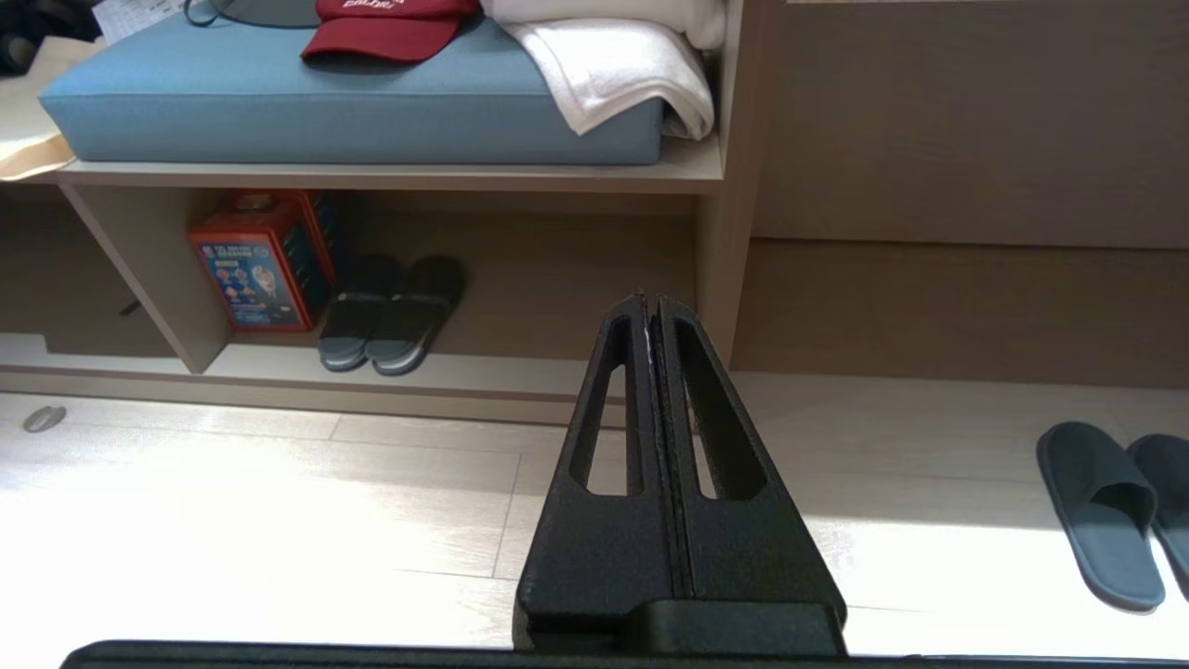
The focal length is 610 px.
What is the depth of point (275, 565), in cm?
80.3
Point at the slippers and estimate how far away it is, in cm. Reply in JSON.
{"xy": [1105, 505], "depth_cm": 79.6}
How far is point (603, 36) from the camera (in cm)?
64.8
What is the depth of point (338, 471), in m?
0.909
